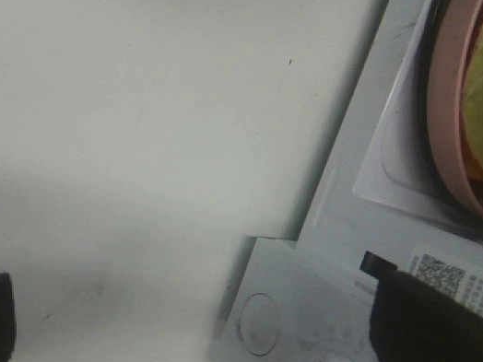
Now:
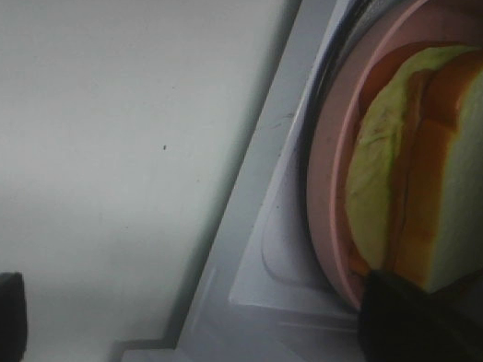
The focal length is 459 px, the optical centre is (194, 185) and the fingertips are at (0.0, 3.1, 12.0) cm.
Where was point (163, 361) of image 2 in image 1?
[290, 248]
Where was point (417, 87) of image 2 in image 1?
out of view
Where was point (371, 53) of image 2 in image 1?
out of view
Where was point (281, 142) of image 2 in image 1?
[402, 50]
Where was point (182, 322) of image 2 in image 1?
[301, 223]
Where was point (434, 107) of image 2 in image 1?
out of view
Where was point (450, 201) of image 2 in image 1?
out of view
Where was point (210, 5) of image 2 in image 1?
out of view
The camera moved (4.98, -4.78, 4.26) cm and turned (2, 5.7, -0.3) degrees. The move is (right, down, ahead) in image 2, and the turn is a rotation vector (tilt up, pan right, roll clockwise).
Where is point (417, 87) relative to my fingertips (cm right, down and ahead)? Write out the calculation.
In image 1: out of view, so can't triangulate
Estimated depth ~ 24.5 cm
Right of the camera ~ 11.7 cm
Down from the camera ~ -5.2 cm
From the fingertips = (right, down, depth) - fingertips = (11.7, -5.2, 24.5) - (0.0, 3.1, 12.0) = (11.7, -8.3, 12.5) cm
Between the fingers? no
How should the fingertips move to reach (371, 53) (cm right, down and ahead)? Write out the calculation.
In image 1: out of view, so can't triangulate
Estimated depth ~ 22.5 cm
Right of the camera ~ 8.5 cm
Down from the camera ~ -6.4 cm
From the fingertips = (right, down, depth) - fingertips = (8.5, -6.4, 22.5) - (0.0, 3.1, 12.0) = (8.5, -9.5, 10.5) cm
Between the fingers? no
